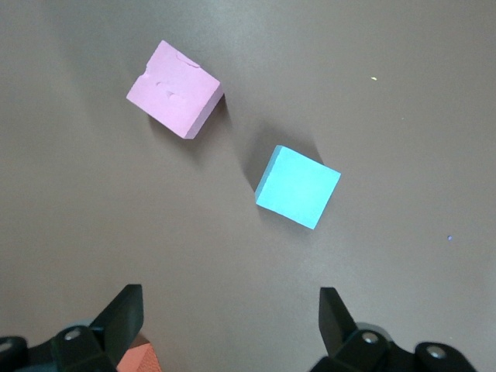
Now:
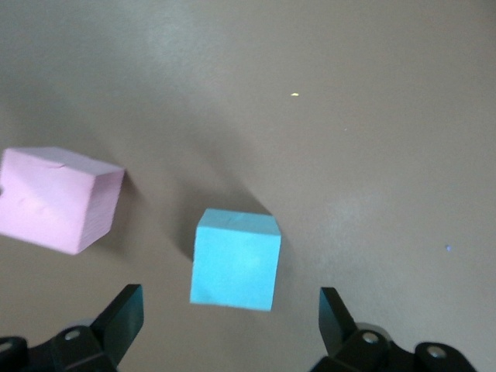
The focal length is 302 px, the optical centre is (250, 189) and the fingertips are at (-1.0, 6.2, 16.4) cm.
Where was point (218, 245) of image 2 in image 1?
[292, 165]
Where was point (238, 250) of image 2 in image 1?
[306, 174]
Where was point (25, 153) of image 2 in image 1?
[174, 48]
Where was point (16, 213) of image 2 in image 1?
[151, 91]
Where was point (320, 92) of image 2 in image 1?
[393, 83]
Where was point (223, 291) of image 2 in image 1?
[283, 203]
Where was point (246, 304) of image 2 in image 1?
[297, 219]
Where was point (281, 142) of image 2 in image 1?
[351, 111]
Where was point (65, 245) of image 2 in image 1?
[178, 128]
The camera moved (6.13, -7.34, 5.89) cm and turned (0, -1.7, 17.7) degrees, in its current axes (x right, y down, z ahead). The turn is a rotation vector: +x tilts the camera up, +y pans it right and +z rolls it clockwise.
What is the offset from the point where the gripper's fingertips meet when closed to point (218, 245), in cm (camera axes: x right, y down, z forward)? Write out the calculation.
Same point in image 1: (292, 165)
Lens distortion: small
Without the rotation = (292, 165) rotated by (0, 1.7, -17.7) degrees = (292, 152)
Disparity in y = 152 − 245 = -93 px
Pixels from centre = 152 − 189 = -37 px
Depth = (focal length × move down − pixels from centre × move ahead) / disparity = (302 × (-7.34) − (-37) × 5.89) / (-93) = (-2216.68 − (-217.93)) / (-93) = -1998.75 / (-93) = 21.5 cm
Right of the camera = (x − centre x) × depth / focal length = (218 − 250) × 21.5 / 302 = -2.3 cm
Down from the camera = (y − centre y) × depth / focal length = (245 − 189) × 21.5 / 302 = 4.0 cm
From the fingertips = (right, down, depth) − fingertips = (-2.3, 4.0, 21.5) − (-1.0, 6.2, 16.4) = (-1.3, -2.2, 5.1) cm
Between the fingers? no
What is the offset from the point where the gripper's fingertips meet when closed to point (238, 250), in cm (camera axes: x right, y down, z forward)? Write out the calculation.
Same point in image 1: (306, 174)
Lens distortion: small
Without the rotation = (306, 174) rotated by (0, 1.7, -17.7) degrees = (308, 156)
Disparity in y = 156 − 250 = -94 px
Pixels from centre = 156 − 189 = -33 px
Depth = (focal length × move down − pixels from centre × move ahead) / disparity = (302 × (-7.34) − (-33) × 5.89) / (-94) = (-2216.68 − (-194.37)) / (-94) = -2022.31 / (-94) = 21.5 cm
Right of the camera = (x − centre x) × depth / focal length = (238 − 250) × 21.5 / 302 = -0.9 cm
Down from the camera = (y − centre y) × depth / focal length = (250 − 189) × 21.5 / 302 = 4.3 cm
From the fingertips = (right, down, depth) − fingertips = (-0.9, 4.3, 21.5) − (-1.0, 6.2, 16.4) = (0.1, -1.9, 5.1) cm
Between the fingers? no
